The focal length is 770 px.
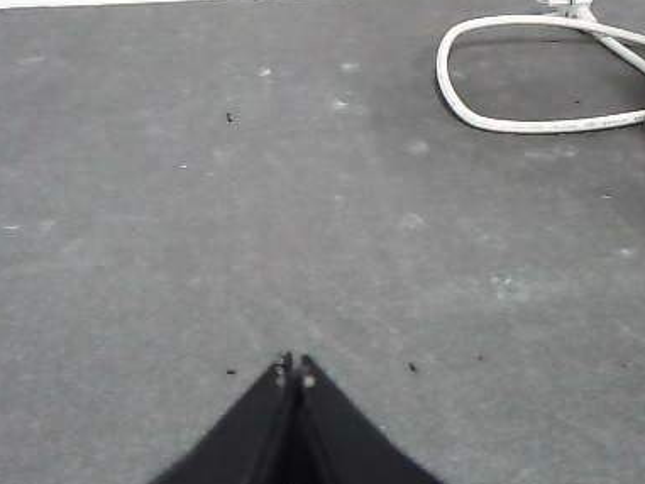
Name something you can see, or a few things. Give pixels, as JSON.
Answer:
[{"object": "cord", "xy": [532, 127]}]

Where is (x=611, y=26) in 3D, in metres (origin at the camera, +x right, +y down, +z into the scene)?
(0.225, -0.169, 0.607)

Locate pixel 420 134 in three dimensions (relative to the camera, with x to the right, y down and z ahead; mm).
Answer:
(61, -67, 482)

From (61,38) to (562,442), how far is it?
541 millimetres

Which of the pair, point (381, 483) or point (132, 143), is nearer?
point (381, 483)

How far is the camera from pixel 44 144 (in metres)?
0.48

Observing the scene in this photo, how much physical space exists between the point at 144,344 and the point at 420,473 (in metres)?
0.24

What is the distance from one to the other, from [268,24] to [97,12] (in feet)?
0.55

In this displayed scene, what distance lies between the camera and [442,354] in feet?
1.03

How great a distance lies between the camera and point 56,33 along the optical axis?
0.66 meters

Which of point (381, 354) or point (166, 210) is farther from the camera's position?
point (166, 210)

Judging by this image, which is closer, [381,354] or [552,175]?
[381,354]

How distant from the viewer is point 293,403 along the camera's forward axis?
0.365ft

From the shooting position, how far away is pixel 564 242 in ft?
1.25

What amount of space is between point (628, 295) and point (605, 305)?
1.4 centimetres

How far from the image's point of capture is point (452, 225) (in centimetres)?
39.3

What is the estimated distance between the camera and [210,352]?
0.32 meters

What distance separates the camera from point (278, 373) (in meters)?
0.12
